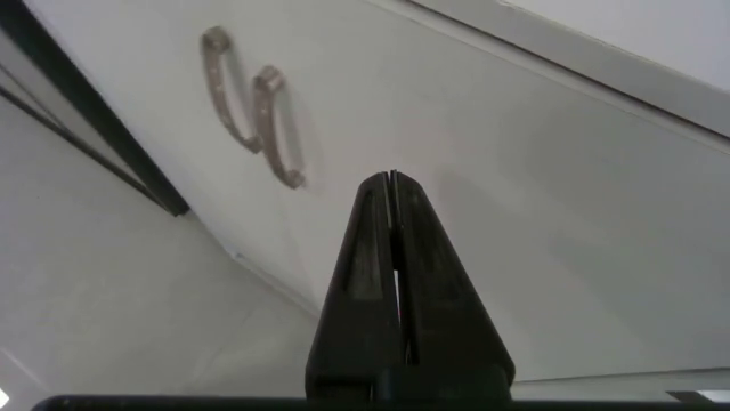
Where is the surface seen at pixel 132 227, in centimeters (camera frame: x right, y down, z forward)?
(-65.7, 7.0, 105.9)

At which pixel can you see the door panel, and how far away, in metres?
(536, 217), 0.188 metres

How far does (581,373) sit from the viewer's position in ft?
0.965

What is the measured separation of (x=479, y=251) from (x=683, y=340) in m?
0.113

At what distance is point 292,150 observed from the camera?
0.283m

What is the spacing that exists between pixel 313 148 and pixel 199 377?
868 millimetres

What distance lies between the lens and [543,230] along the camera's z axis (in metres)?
0.193

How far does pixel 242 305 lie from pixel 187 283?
168 millimetres

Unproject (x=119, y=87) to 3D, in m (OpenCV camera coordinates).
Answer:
(-0.269, -0.128, 0.409)

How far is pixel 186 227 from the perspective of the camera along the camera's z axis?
105.5 cm

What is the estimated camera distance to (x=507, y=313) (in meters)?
0.284

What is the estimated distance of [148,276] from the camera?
1.008m

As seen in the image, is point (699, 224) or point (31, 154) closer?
point (699, 224)

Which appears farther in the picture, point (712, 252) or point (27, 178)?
point (27, 178)

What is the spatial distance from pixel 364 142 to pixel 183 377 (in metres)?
0.930

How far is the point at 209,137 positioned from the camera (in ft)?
1.217

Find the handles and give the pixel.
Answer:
(267, 123)

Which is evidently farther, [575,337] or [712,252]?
[575,337]

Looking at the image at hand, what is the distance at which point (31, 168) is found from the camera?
113.3 cm
